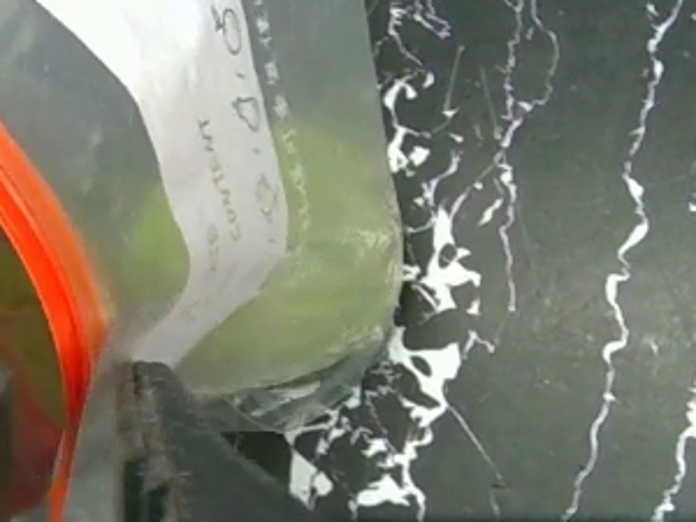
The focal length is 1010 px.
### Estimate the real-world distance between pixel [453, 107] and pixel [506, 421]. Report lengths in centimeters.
12.1 cm

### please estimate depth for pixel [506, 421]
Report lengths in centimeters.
38.5 cm

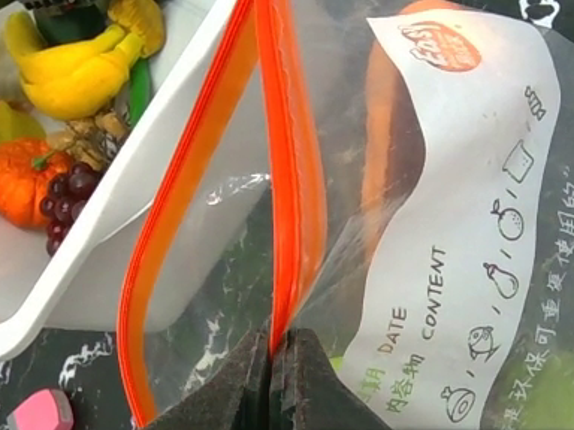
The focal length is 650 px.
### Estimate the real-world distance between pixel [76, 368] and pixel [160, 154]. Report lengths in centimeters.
25.1 cm

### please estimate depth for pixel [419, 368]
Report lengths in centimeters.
15.9 cm

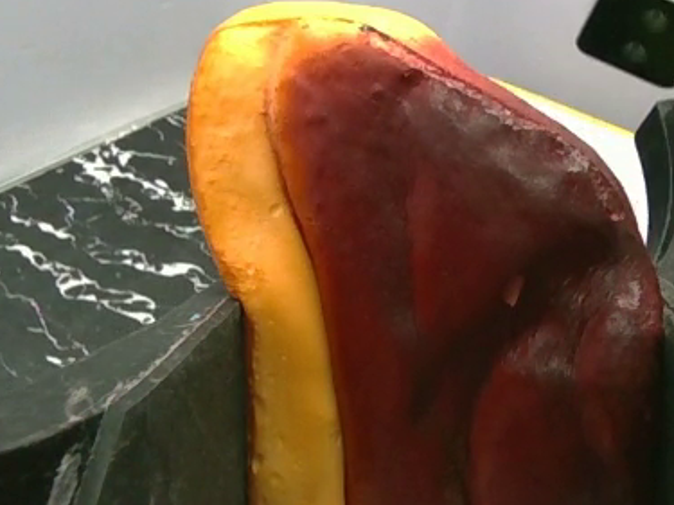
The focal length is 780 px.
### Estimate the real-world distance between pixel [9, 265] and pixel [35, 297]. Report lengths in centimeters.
4.5 cm

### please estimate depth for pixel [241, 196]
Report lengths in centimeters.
11.6 cm

